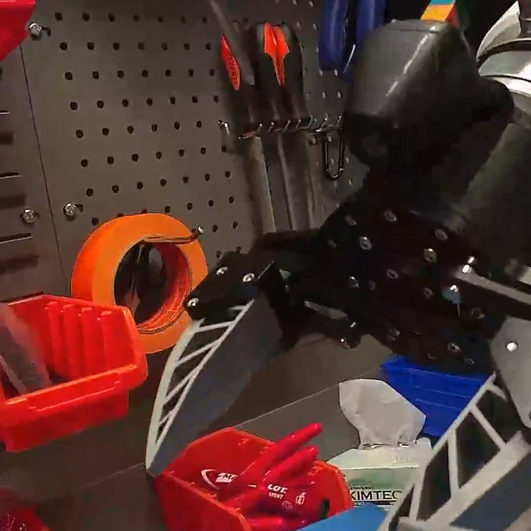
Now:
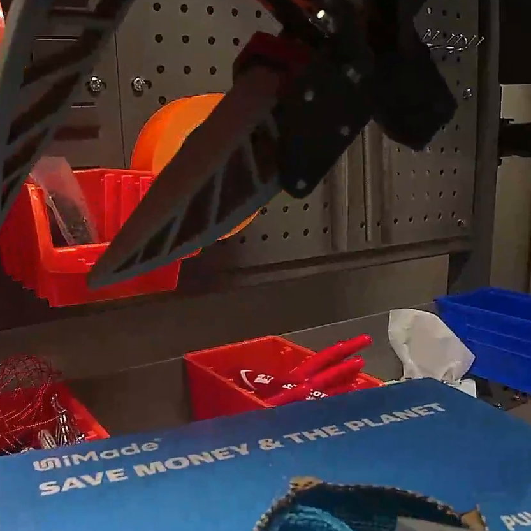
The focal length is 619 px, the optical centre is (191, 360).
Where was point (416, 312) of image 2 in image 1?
[364, 381]
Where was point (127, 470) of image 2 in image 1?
out of view
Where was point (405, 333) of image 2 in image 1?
[356, 403]
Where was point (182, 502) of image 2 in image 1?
out of view
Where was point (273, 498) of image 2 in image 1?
out of view
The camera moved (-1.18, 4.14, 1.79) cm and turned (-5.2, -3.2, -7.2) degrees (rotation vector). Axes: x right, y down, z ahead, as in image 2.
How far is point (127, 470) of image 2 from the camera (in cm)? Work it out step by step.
Same point in image 1: out of view, so can't triangulate
Estimated depth ≈ 18.9 cm
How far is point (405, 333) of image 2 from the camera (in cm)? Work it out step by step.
Same point in image 1: (356, 403)
Lens distortion: small
Corrected for the turn = (356, 403) rotated by (5.2, 3.2, 7.2) degrees = (390, 370)
Parallax in y = 370 - 333 = 37 px
Pixels from centre = 370 - 360 = 10 px
Depth = (focal length × move down - pixels from centre × move ahead) / parallax = (619 × 4.14 - 10 × 1.79) / 37 = (2562.66 - 17.9) / 37 = 2544.76 / 37 = 68.8 cm
